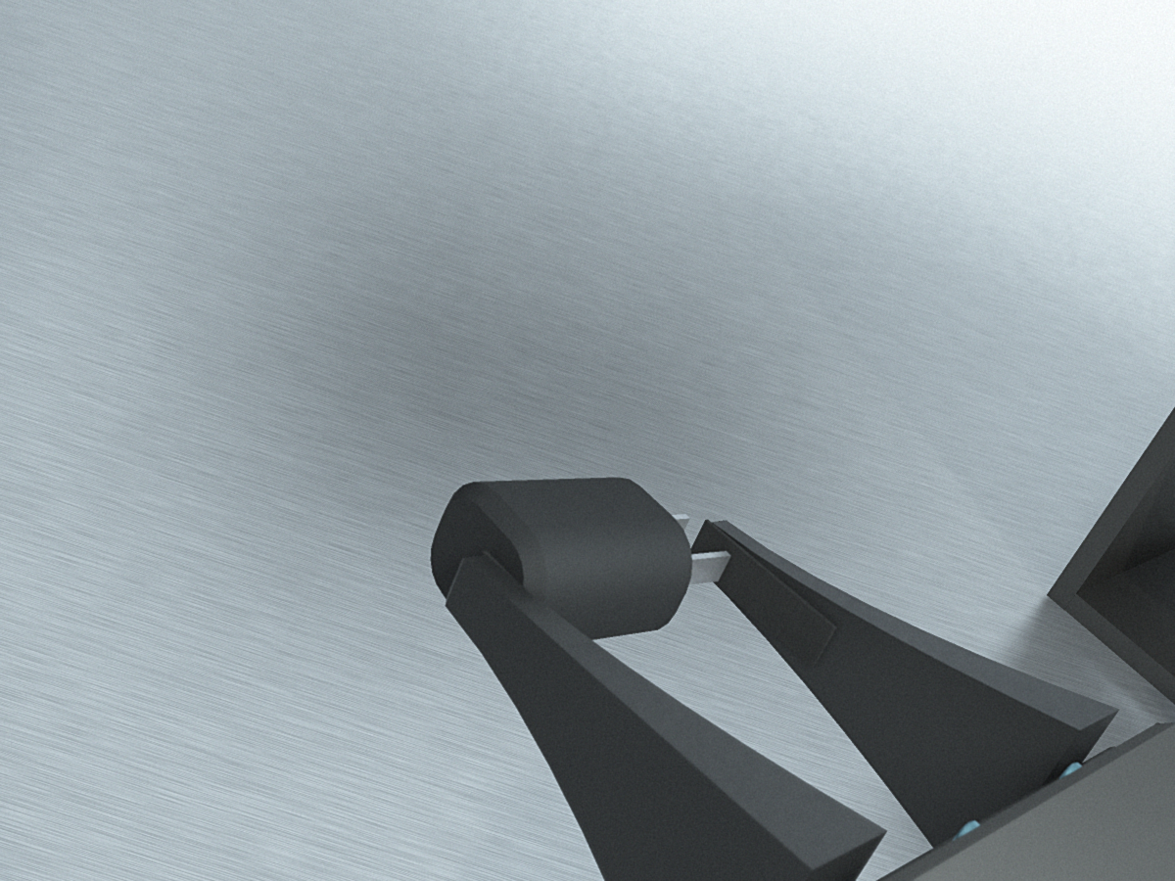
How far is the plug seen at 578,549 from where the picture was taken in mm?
211 mm
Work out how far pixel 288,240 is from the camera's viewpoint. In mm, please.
1031 mm
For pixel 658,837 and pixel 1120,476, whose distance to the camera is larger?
pixel 1120,476
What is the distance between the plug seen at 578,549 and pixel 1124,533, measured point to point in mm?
790 mm
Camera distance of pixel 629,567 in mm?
218 mm
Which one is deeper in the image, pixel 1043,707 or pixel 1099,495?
pixel 1099,495
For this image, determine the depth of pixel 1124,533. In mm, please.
901 mm
